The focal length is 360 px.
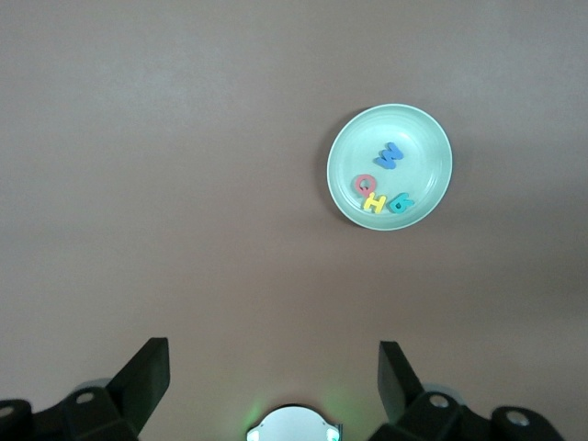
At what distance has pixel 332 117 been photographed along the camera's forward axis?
0.557 metres

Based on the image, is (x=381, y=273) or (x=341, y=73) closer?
(x=341, y=73)

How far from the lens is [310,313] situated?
656 mm

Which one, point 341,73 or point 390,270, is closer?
point 341,73

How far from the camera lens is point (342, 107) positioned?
21.76 inches

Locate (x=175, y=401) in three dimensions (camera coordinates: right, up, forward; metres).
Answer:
(-0.242, -0.350, 0.701)

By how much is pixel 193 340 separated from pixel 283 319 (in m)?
0.174

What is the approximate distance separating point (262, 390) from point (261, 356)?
79mm

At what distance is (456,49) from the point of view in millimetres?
534

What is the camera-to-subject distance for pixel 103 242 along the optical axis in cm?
60.1

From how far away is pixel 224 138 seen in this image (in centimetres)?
56.0

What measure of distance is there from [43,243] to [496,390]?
0.903 meters

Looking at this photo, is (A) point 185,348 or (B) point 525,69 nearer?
(B) point 525,69

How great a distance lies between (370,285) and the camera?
2.111 ft

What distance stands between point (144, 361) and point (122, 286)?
56.2cm

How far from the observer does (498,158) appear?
1.919 ft

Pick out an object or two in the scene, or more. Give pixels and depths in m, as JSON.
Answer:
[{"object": "mint green plate", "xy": [418, 147], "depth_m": 0.572}]

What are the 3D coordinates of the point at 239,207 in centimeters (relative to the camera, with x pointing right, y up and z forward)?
(-9.6, 2.9, 59.3)
